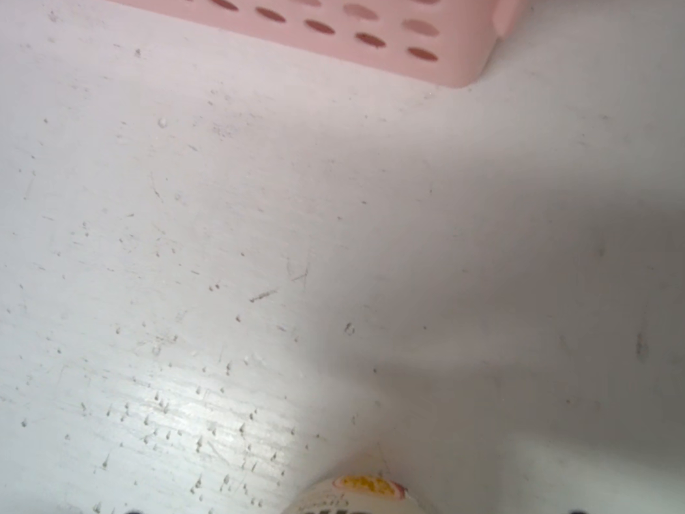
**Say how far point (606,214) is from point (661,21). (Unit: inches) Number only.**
2.1

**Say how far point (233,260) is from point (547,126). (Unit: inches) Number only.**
4.3

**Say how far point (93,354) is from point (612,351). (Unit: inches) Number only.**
7.1

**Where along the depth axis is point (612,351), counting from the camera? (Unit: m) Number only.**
0.134

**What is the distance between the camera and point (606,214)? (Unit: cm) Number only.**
13.4

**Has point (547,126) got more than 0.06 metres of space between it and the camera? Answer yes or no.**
yes

